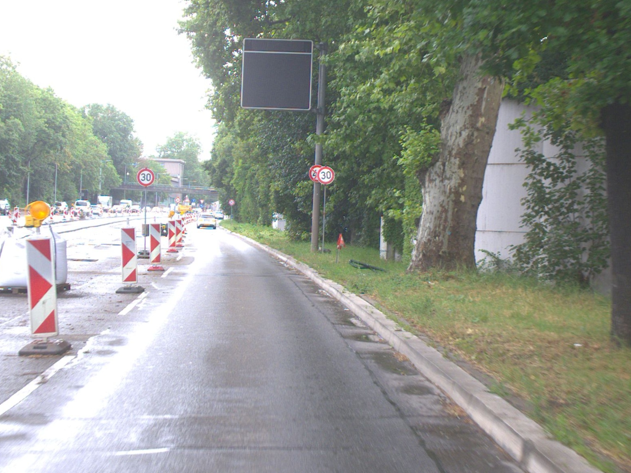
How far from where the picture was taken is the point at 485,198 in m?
27.0

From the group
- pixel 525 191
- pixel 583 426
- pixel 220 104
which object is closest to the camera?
pixel 583 426

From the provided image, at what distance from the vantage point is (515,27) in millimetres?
12229

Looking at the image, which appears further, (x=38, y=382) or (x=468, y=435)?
(x=38, y=382)

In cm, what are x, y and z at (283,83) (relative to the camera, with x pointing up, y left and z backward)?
(516, 107, -4733)

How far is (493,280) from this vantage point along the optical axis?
25.2m

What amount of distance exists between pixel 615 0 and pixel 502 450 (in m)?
4.62

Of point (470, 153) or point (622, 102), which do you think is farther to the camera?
point (470, 153)

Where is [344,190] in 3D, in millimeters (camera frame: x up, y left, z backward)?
(1843, -1146, -55675)

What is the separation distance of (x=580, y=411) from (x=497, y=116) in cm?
1785

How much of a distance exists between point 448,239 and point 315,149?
23.2 meters

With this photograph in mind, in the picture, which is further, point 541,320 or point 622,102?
point 541,320

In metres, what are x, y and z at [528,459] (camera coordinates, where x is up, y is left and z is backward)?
(-1.37, -1.32, -8.61)

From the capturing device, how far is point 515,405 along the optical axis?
10077 mm

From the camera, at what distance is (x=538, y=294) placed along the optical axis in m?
23.1

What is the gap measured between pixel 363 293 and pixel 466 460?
14.8 m

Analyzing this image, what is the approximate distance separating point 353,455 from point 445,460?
0.60 metres

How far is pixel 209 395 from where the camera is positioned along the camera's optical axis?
11395mm

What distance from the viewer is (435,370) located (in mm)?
13252

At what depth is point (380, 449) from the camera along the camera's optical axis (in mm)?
8989

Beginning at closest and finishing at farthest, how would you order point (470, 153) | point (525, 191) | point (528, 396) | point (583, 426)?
point (583, 426)
point (528, 396)
point (470, 153)
point (525, 191)

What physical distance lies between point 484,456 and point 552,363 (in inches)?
147

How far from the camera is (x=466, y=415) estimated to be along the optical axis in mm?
10541
